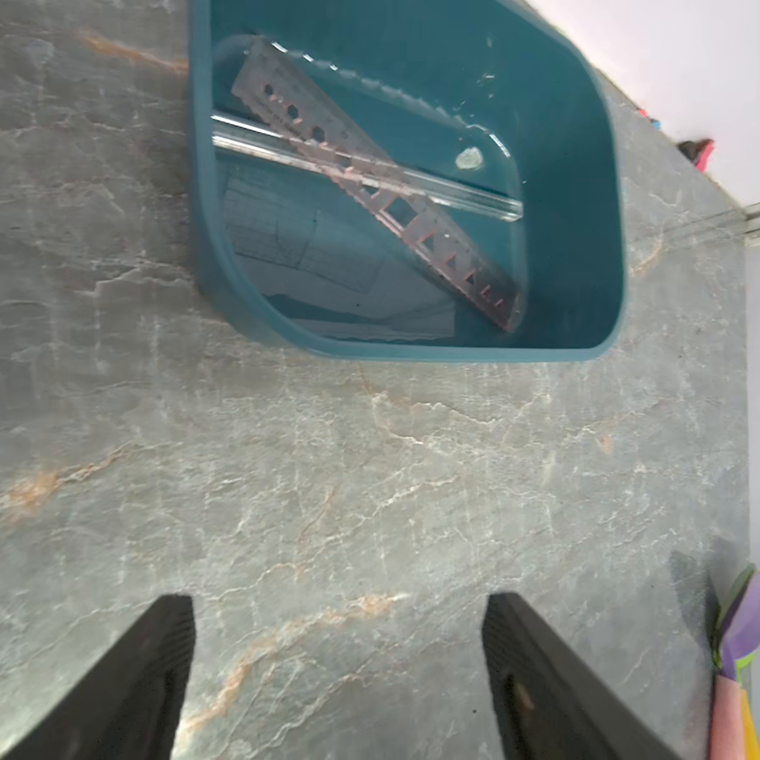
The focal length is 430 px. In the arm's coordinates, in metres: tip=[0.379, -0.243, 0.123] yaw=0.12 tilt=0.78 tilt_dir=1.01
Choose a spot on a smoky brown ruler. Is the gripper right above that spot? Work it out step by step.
Smoky brown ruler: pixel (383, 192)
Spot straight below the gripper: (204, 526)
Gap right in the image ≈ 0.096 m
Gap up in the image ≈ 0.164 m
Image right, in the arm's axes = (cos(yaw), sin(yaw)) = (cos(0.12), sin(0.12)) = (0.993, 0.120)
Image up, in the arm's axes = (-sin(yaw), cos(yaw)) = (-0.120, 0.993)
Move = gap right × image right + gap up × image up = 0.096 × (0.993, 0.120) + 0.164 × (-0.120, 0.993) = (0.076, 0.174) m
New position = tip + move = (0.379, -0.243) + (0.076, 0.174) = (0.455, -0.069) m
Length of the move = √(0.076² + 0.174²) = 0.190 m
Lined up (within 0.02 m)? 0.190 ≥ 0.02, so no
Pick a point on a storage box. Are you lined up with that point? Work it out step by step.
Storage box: pixel (607, 197)
Spot straight below the gripper: (204, 526)
Gap right in the image ≈ 0.217 m
Gap up in the image ≈ 0.165 m
Image right, in the arm's axes = (cos(yaw), sin(yaw)) = (cos(0.12), sin(0.12)) = (0.993, 0.120)
Image up, in the arm's axes = (-sin(yaw), cos(yaw)) = (-0.120, 0.993)
Move = gap right × image right + gap up × image up = 0.217 × (0.993, 0.120) + 0.165 × (-0.120, 0.993) = (0.196, 0.190) m
New position = tip + move = (0.379, -0.243) + (0.196, 0.190) = (0.575, -0.053) m
Length of the move = √(0.196² + 0.190²) = 0.273 m
Lined up (within 0.02 m)? 0.273 ≥ 0.02, so no
